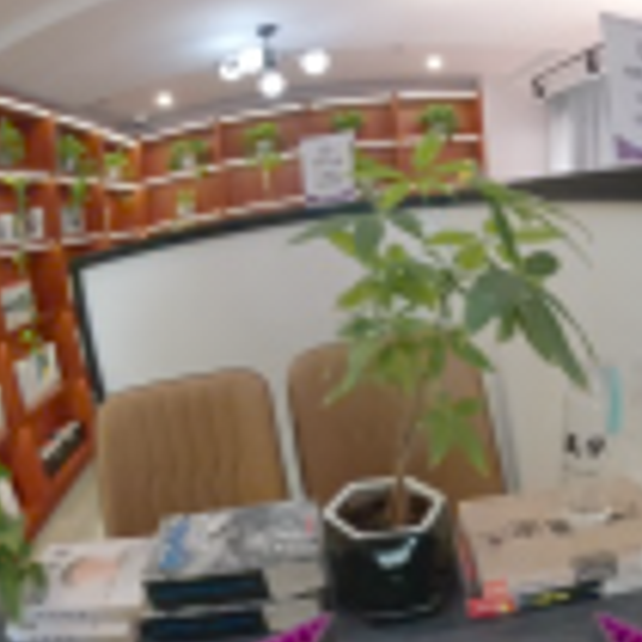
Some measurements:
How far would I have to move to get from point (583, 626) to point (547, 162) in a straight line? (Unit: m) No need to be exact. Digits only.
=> 4.7
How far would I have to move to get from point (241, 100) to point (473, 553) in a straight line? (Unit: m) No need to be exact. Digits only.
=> 4.8
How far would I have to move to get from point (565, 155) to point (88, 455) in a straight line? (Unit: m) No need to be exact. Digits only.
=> 4.2
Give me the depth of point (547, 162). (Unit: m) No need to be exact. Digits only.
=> 4.4
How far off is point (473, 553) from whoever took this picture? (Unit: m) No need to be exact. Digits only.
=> 0.5
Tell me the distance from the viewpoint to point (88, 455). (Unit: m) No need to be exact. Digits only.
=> 3.2
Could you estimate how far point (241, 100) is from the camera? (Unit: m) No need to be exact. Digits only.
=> 4.6
